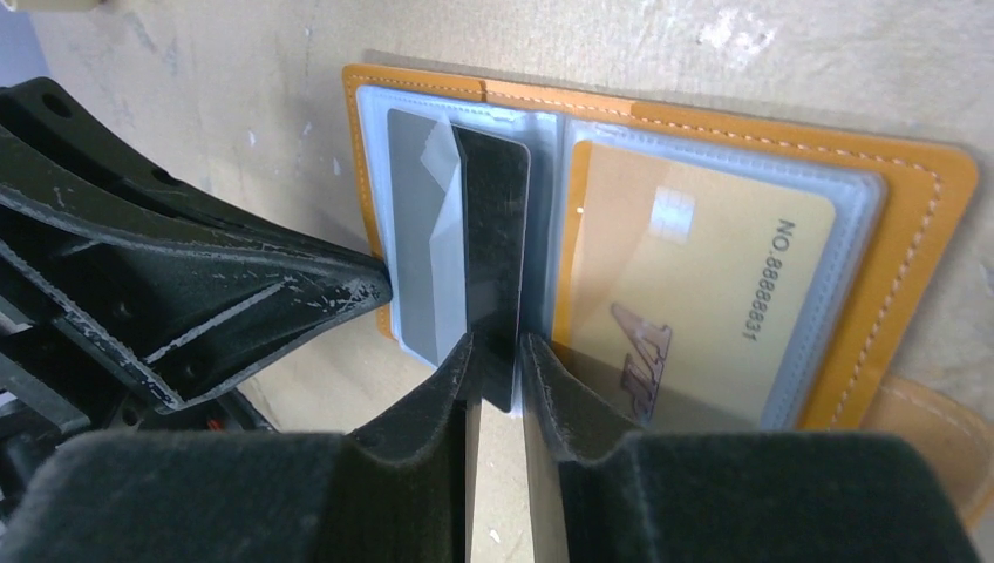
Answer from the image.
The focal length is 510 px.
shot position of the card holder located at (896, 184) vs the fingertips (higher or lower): higher
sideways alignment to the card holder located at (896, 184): right by 6.6 centimetres
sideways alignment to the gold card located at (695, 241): right by 4.0 centimetres
